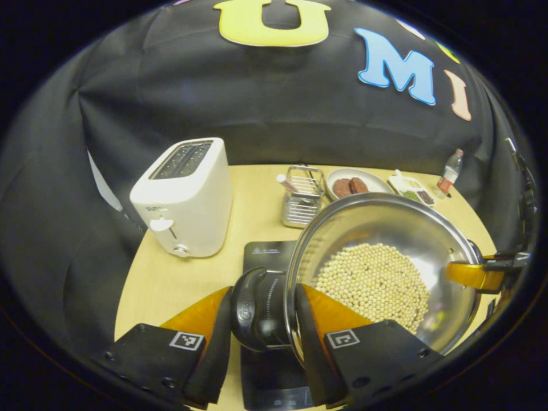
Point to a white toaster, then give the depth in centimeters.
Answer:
(185, 197), 21.9 centimeters

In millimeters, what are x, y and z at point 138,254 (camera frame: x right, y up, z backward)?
(-300, -125, -314)

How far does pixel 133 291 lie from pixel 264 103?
0.60 meters

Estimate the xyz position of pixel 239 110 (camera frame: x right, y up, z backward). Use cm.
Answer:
(-9.0, 29.4, -42.9)

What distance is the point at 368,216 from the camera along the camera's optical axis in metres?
0.22

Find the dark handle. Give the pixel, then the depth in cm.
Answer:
(257, 308), 10.9 cm

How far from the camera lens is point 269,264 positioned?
0.27m

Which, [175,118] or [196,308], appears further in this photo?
[175,118]

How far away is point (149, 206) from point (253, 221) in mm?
234

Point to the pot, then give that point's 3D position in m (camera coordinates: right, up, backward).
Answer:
[382,268], at (0.149, -0.096, -0.205)

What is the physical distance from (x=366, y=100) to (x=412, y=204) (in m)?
0.43

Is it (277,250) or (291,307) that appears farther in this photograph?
(277,250)

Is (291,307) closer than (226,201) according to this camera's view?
Yes

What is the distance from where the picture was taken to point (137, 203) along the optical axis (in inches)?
8.15

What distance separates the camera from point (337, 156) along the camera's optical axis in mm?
582

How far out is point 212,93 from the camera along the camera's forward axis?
14.74 inches

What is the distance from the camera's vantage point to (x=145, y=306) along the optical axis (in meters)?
0.23

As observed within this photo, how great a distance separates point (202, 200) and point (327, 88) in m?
0.47

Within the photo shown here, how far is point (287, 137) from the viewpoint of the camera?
518 millimetres

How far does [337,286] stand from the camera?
7.34 inches

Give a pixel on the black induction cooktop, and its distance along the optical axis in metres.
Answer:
[265, 254], 0.283 metres
